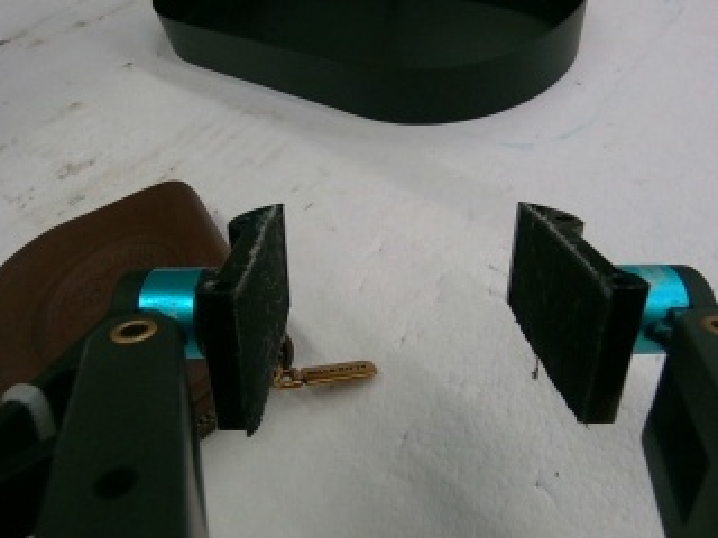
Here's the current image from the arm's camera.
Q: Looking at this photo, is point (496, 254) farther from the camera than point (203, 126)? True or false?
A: false
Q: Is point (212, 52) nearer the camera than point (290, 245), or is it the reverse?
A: point (290, 245)
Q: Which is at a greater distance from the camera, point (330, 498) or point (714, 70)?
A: point (714, 70)
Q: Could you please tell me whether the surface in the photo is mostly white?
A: Yes, the surface is mostly white.
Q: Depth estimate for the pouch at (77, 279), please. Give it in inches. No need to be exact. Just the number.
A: 7
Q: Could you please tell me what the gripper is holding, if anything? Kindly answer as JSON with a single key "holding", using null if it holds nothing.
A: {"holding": null}
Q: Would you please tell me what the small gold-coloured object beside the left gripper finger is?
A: It is a metal zipper pull.
